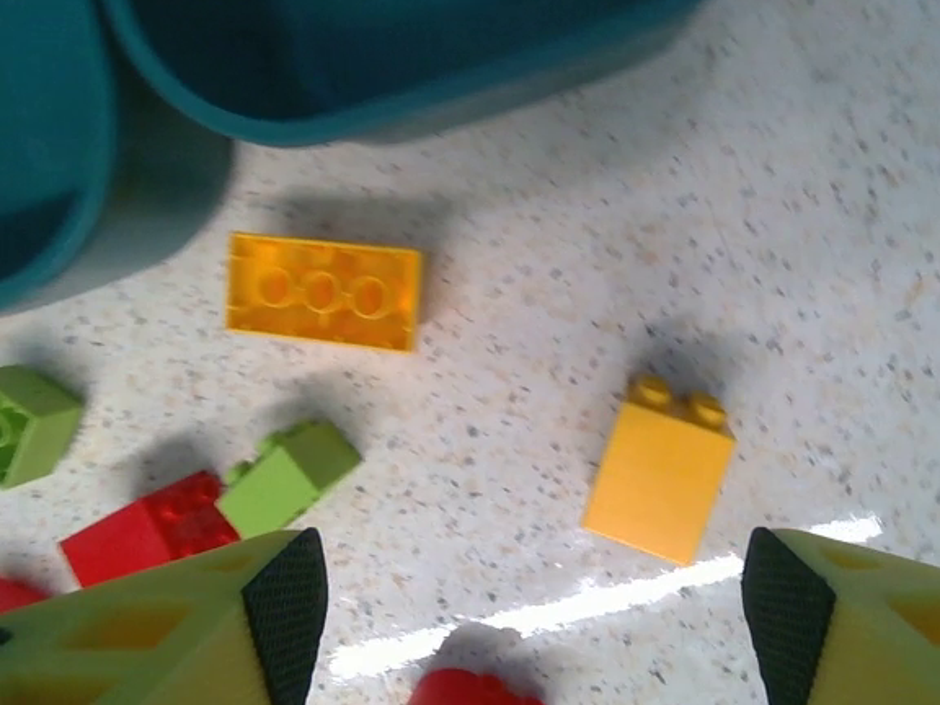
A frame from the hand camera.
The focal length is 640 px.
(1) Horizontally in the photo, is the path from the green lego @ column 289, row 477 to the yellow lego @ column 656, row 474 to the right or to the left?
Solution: right
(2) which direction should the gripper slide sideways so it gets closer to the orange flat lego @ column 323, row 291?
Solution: left
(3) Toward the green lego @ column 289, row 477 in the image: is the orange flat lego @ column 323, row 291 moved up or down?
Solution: down
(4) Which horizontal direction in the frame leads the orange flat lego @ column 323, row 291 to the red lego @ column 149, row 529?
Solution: left
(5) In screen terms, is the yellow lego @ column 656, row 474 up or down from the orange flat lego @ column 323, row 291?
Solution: down
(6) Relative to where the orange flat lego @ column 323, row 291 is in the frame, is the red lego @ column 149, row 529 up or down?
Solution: down
